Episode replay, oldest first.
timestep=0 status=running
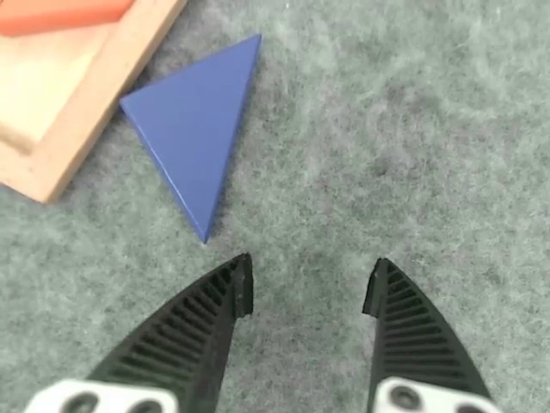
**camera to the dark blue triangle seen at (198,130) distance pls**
114 millimetres

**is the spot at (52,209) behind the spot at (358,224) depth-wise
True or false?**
False

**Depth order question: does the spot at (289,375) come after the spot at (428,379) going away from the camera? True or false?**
True

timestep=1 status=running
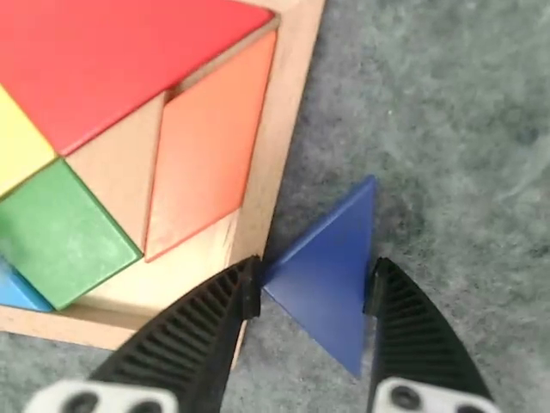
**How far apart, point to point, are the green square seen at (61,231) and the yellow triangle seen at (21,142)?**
28 millimetres

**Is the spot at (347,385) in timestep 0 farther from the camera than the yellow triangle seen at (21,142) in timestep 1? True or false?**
True

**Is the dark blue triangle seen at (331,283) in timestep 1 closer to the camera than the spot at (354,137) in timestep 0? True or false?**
True

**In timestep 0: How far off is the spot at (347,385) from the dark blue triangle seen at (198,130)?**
100 millimetres

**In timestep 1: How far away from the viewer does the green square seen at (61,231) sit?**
119 millimetres

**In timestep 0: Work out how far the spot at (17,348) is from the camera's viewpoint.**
115 millimetres

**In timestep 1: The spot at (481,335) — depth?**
127 millimetres

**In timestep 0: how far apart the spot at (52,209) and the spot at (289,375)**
92 millimetres

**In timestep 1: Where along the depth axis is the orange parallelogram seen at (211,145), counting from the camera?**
110 millimetres

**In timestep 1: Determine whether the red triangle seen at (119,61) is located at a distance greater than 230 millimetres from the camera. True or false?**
False

